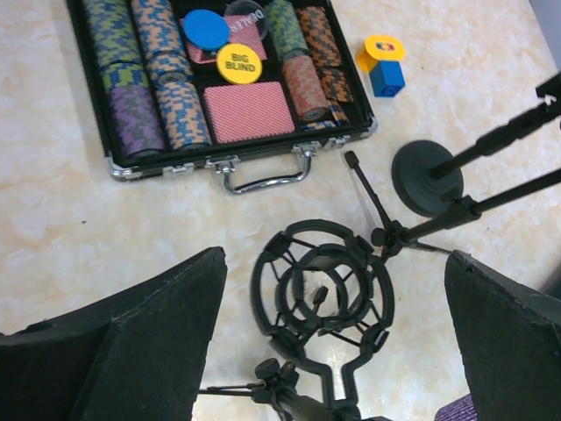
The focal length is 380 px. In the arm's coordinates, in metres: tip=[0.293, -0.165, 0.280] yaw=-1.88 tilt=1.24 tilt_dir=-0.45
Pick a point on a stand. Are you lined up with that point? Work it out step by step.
Stand: at (427, 174)
Where the gripper would land, going straight down: (232, 311)
Gap right in the image ≈ 0.234 m
Gap up in the image ≈ 0.183 m
Image right, in the arm's axes = (cos(yaw), sin(yaw)) = (cos(-1.88), sin(-1.88)) = (-0.304, -0.953)
Image up, in the arm's axes = (-sin(yaw), cos(yaw)) = (0.953, -0.304)
Move = gap right × image right + gap up × image up = 0.234 × (-0.304, -0.953) + 0.183 × (0.953, -0.304) = (0.103, -0.279) m
Target = tip + move = (0.293, -0.165) + (0.103, -0.279) = (0.396, -0.444) m
Length of the move = √(0.103² + (-0.279)²) = 0.297 m
Lined up (within 0.02 m)? 0.297 ≥ 0.02, so no
